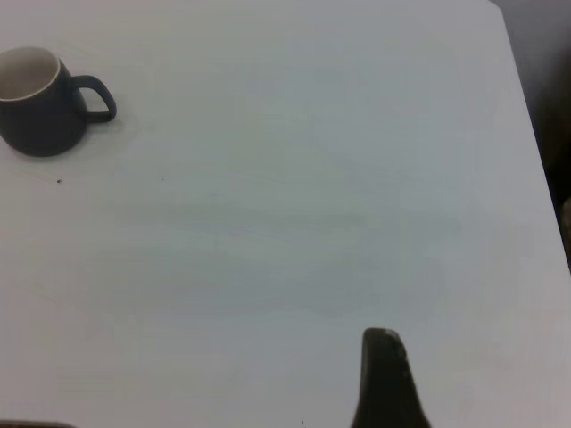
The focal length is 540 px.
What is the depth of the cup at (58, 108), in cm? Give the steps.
Physical size ~ 10.2 cm
Edges: (58, 58), (58, 153)
Size in pixels = 153 - 58 = 95 px
Distance from the camera = focal length * physical size / size in pixels = 540 * 10.2 / 95 = 58.0 cm
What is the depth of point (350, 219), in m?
0.551
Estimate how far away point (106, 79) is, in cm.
65.6
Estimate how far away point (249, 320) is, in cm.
49.4
